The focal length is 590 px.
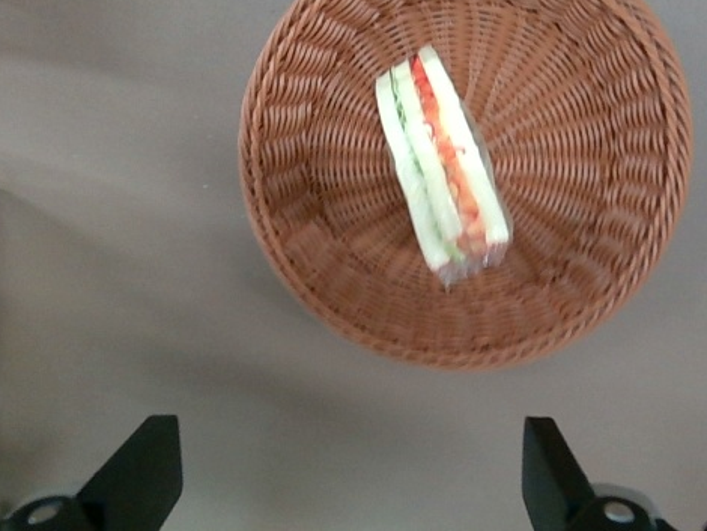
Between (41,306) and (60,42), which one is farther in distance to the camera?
(41,306)

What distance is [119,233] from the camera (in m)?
0.48

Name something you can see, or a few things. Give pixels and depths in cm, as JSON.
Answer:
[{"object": "basket", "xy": [623, 215], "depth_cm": 39.0}, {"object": "sandwich", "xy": [443, 163], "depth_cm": 33.5}]

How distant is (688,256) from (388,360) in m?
0.25

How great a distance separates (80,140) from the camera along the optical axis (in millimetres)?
464

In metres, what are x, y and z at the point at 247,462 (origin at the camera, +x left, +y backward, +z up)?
(0.094, -0.537, -0.175)

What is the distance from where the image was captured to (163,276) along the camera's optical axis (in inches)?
19.30

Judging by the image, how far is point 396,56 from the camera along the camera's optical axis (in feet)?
1.31

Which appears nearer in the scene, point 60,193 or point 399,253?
point 399,253

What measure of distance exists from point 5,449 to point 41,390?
7.7 centimetres

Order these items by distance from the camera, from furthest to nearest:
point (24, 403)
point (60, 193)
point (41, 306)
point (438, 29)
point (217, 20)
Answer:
point (24, 403), point (41, 306), point (60, 193), point (217, 20), point (438, 29)

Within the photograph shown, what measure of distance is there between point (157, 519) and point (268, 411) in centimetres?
38.3

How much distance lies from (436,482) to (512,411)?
0.10m

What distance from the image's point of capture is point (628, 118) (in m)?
0.37

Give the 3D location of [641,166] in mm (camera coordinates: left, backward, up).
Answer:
(-193, -373, 66)

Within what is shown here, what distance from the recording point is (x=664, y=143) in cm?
35.2

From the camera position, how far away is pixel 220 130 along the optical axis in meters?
0.45

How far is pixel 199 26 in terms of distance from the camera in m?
0.42
